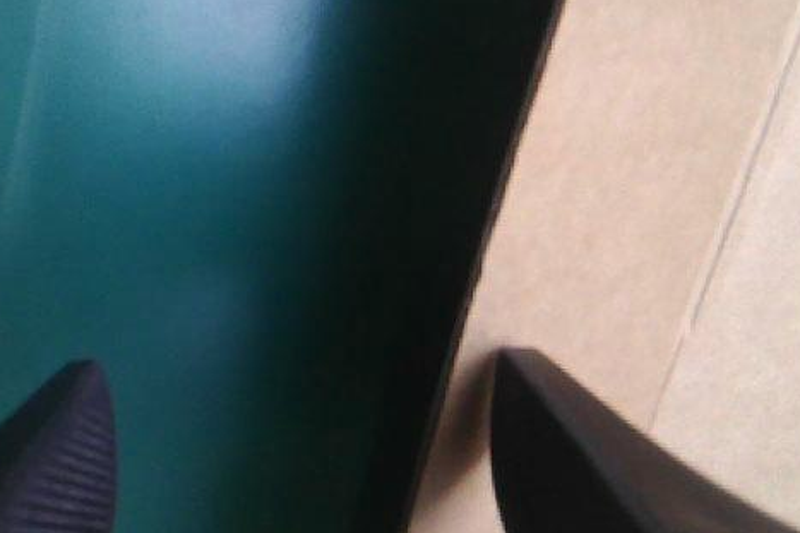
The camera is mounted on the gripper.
- Before grasping the board at [713, 168], does the gripper need to go left? Answer yes or no.
- No.
- How far away along the pointing direction is the board at [713, 168] from the gripper fingertips? (in inches)
- Approximately 1.3 in.
- Vertical offset of the board at [713, 168] w.r.t. gripper axis, gripper frame. (in inches)
- Up 1.0 in.
